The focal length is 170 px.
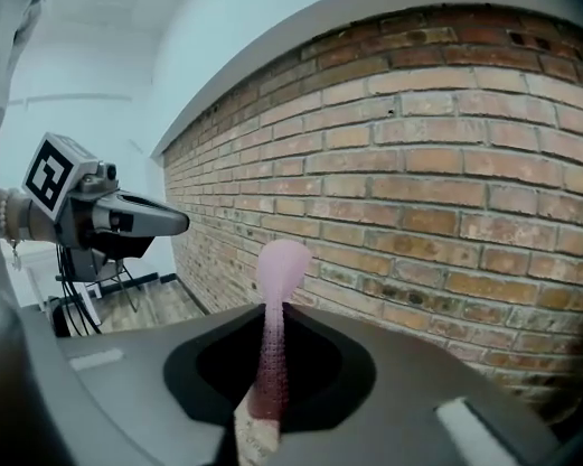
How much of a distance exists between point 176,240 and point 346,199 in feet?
5.515

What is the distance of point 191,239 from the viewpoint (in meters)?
1.133

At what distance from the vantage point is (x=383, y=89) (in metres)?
0.278

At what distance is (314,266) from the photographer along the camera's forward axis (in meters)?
0.492

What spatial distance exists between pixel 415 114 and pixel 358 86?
0.148 metres

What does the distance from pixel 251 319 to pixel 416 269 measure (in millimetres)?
378

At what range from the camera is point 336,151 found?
1.265ft

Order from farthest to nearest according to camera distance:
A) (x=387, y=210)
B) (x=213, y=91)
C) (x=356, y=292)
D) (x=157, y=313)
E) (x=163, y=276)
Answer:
1. (x=163, y=276)
2. (x=157, y=313)
3. (x=213, y=91)
4. (x=356, y=292)
5. (x=387, y=210)

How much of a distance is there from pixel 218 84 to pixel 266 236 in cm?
60.9

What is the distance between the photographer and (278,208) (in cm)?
53.8

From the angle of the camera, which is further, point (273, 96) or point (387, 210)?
point (273, 96)

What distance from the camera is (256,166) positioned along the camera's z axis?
562 mm

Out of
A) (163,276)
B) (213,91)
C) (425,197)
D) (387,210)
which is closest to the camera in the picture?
(425,197)

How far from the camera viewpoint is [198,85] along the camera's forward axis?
0.468m

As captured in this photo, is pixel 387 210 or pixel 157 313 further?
pixel 157 313

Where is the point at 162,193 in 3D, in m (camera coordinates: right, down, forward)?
(-1.405, -0.426, 1.518)

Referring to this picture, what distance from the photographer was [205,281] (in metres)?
1.117

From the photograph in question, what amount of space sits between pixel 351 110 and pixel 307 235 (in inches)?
13.71

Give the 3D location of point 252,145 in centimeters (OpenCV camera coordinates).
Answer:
(-13.9, -31.9, 55.5)

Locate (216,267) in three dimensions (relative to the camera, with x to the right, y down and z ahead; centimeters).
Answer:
(-43.9, 20.6, 92.9)

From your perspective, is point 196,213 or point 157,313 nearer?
point 196,213

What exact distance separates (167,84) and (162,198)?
3.884 feet

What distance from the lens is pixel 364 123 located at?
32.8 cm
